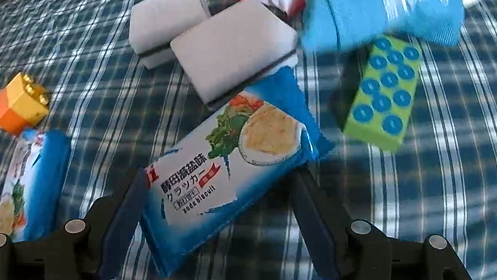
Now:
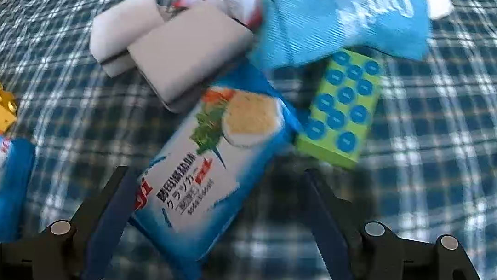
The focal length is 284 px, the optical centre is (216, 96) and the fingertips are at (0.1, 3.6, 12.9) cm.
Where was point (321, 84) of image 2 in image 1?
[366, 68]
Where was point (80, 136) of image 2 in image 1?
[120, 126]
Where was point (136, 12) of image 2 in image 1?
[177, 4]
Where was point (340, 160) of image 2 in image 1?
[387, 142]
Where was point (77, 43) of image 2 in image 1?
[109, 34]
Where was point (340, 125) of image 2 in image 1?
[385, 108]
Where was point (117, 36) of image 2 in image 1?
[158, 29]
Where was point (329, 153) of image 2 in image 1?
[376, 136]
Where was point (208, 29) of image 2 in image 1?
[255, 24]
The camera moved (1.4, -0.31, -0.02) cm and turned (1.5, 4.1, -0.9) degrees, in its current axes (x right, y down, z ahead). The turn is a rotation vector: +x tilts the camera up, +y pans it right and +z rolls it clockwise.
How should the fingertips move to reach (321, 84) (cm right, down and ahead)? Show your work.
Match in image 1: (366, 68)
Lens distortion: too large to triangulate
Depth by eye: about 13.4 cm
Right of the camera: about 5.2 cm
Down from the camera: about -0.6 cm
Offset = (right, down, depth) - fingertips = (5.2, -0.6, 13.4) - (0.1, 3.6, 12.9) = (5.1, -4.2, 0.5) cm
Between the fingers? no
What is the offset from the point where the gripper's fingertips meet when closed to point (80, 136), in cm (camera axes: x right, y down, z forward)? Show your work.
Match in image 1: (120, 126)
Lens distortion: too large to triangulate
Depth by eye: about 16.5 cm
Right of the camera: about -8.6 cm
Down from the camera: about 2.5 cm
Offset = (right, down, depth) - fingertips = (-8.6, 2.5, 16.5) - (0.1, 3.6, 12.9) = (-8.7, -1.1, 3.6) cm
Between the fingers? no
